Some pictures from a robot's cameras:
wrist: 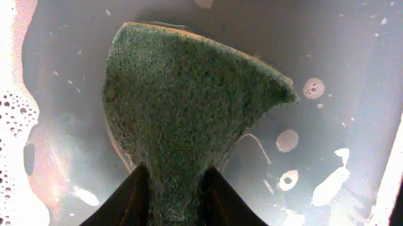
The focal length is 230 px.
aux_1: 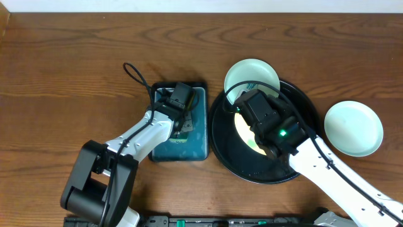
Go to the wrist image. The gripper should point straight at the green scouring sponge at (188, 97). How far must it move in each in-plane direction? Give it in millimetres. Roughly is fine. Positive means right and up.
(5, 38)
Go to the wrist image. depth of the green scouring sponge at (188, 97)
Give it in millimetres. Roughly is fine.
79
